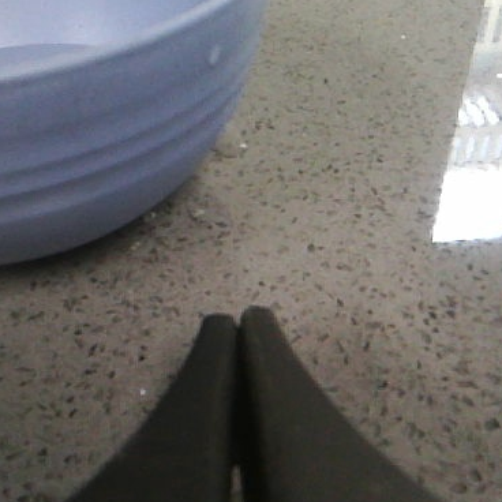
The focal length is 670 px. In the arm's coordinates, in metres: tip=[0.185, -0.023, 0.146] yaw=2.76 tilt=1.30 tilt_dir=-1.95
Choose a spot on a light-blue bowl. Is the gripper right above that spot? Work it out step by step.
Light-blue bowl: pixel (6, 71)
Going straight down, the gripper lands at: (253, 457)
Offset right in the picture ≈ -0.036 m
Offset up in the picture ≈ 0.023 m
Picture right, in the arm's axes = (cos(yaw), sin(yaw)) = (cos(2.76), sin(2.76)) = (-0.928, 0.372)
Picture up, in the arm's axes = (-sin(yaw), cos(yaw)) = (-0.372, -0.928)
Move = offset right × picture right + offset up × picture up = -0.036 × (-0.928, 0.372) + 0.023 × (-0.372, -0.928) = (0.025, -0.035) m
New position = tip + move = (0.185, -0.023) + (0.025, -0.035) = (0.210, -0.058) m
Distance to move = √(0.025² + (-0.035)²) = 0.043 m
Lined up (within 0.02 m)? 0.043 ≥ 0.02, so no
